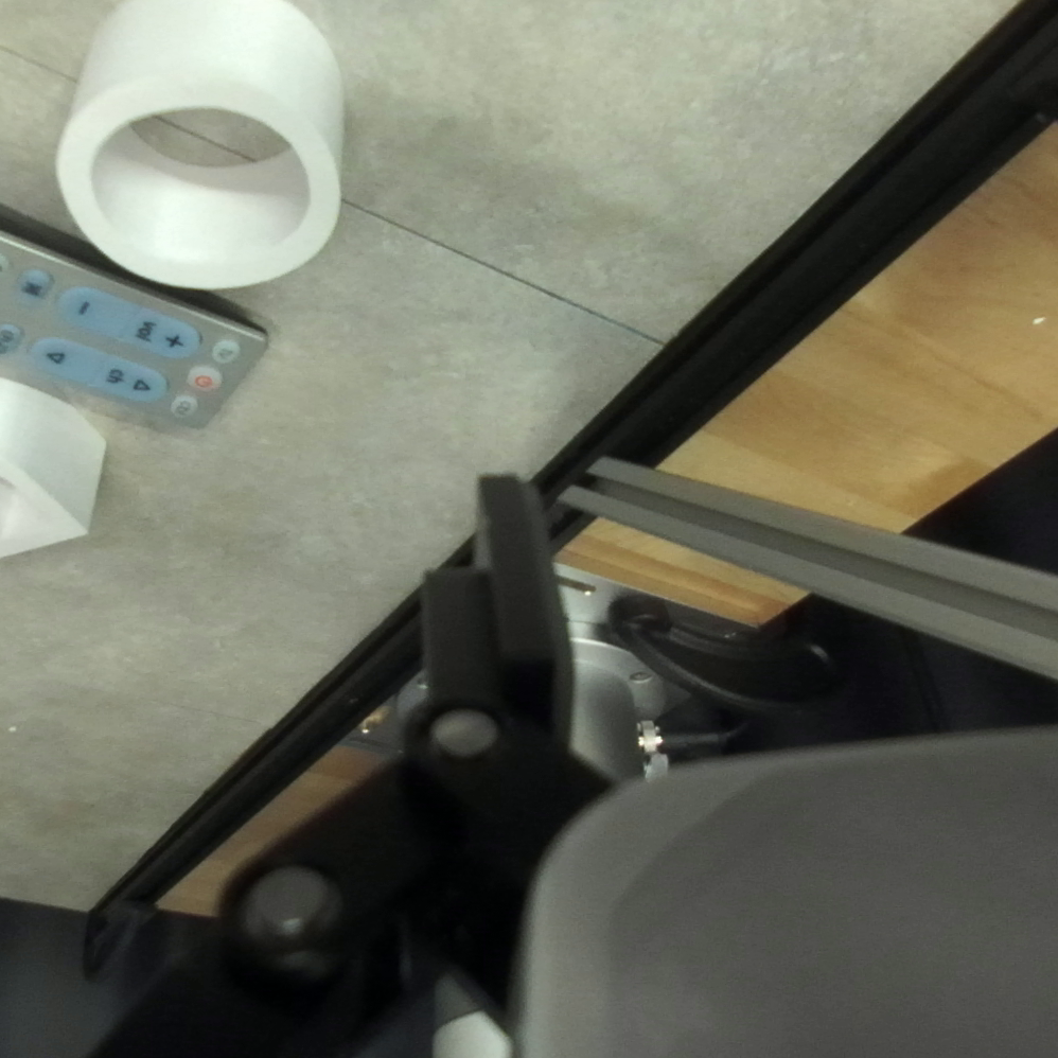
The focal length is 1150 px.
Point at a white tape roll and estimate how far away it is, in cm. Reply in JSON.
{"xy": [201, 46], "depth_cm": 25.3}
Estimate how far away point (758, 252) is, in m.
0.341
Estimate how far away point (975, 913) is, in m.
0.073
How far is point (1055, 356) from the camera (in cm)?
38.1
